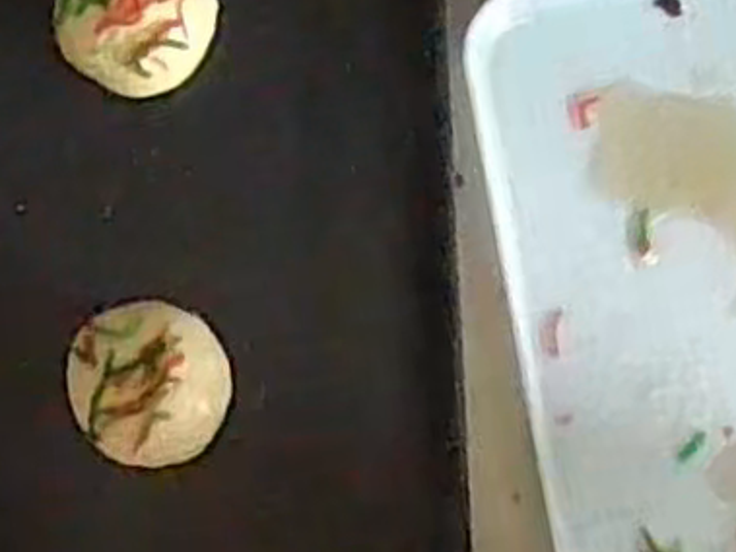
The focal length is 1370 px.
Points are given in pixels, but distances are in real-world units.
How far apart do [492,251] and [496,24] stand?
9.7 cm

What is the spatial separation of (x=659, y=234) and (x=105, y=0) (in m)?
0.251

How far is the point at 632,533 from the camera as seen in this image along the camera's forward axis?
1.881 ft

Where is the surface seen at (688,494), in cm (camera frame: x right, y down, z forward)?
(12.9, 8.9, 57.8)

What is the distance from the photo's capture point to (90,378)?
552 mm

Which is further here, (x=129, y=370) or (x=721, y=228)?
(x=721, y=228)

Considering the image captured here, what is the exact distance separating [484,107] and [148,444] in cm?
19.7

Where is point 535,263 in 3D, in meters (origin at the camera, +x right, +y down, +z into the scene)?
(0.069, -0.005, 0.586)

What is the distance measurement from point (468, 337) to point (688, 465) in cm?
10.3

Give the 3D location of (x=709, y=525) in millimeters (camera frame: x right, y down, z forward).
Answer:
(137, 101, 577)

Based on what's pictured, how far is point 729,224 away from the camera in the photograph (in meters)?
0.594

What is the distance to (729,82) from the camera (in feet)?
1.971

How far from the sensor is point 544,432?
0.568 meters

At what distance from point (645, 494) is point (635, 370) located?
51mm

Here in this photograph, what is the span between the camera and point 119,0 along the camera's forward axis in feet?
1.853

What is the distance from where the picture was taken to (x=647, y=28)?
0.601 m

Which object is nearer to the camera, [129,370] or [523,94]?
[129,370]

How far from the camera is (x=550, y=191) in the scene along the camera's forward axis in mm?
590

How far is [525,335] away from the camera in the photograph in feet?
1.879
